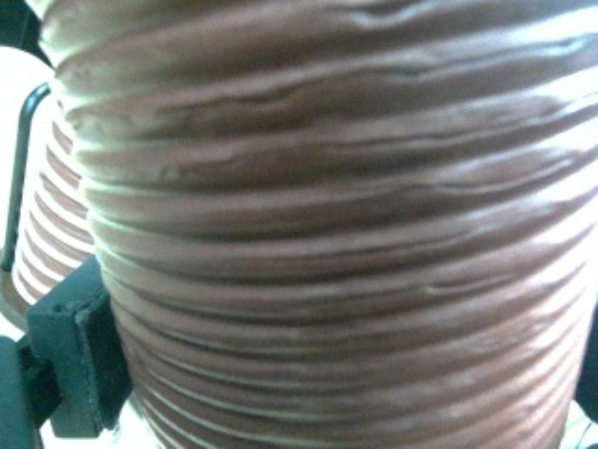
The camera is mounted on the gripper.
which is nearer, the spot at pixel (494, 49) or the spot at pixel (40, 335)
The spot at pixel (494, 49) is the nearer one.
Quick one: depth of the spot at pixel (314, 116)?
That's 4.1 cm.
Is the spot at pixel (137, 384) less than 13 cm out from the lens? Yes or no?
yes
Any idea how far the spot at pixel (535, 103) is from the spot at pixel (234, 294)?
Approximately 4.0 cm.
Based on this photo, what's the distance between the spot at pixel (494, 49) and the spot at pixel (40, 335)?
Roughly 7.4 cm in a straight line.
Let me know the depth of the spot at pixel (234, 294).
Somewhere near 4.9 cm.
